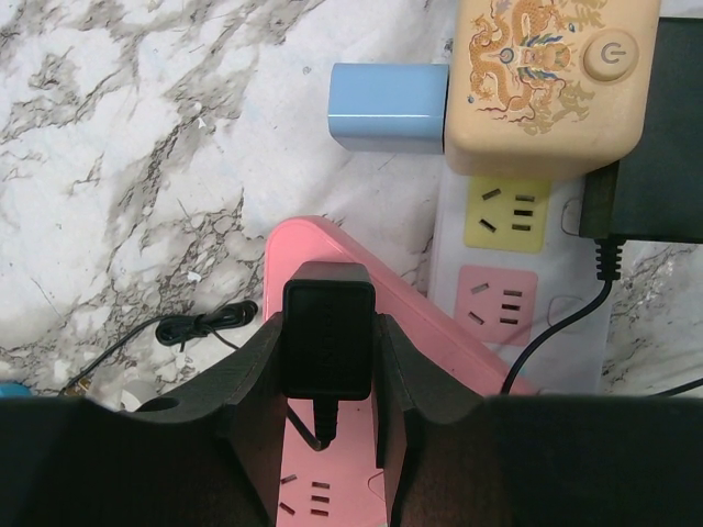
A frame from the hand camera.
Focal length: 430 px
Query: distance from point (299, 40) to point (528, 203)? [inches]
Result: 5.7 inches.
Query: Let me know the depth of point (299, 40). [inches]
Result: 8.9 inches.
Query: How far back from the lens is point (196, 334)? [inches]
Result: 9.8 inches.
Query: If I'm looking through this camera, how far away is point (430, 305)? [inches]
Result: 7.3 inches.
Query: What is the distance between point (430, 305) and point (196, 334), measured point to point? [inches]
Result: 5.6 inches.
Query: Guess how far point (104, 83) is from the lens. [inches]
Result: 9.7 inches.
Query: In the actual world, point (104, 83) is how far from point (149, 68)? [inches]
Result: 1.2 inches.
